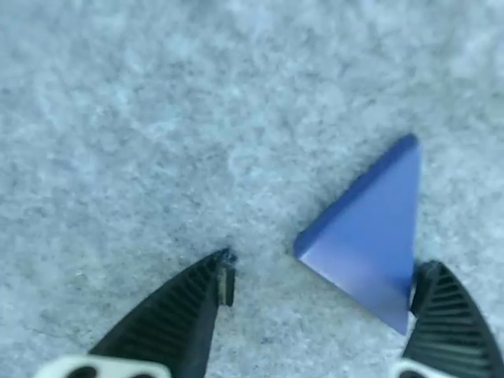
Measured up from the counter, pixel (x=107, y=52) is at 0.0 inches.
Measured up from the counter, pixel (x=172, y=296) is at 0.8 inches.
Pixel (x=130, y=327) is 1.2 inches above the counter.
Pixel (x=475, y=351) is 1.4 inches above the counter.
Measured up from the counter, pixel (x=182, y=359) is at 1.5 inches.
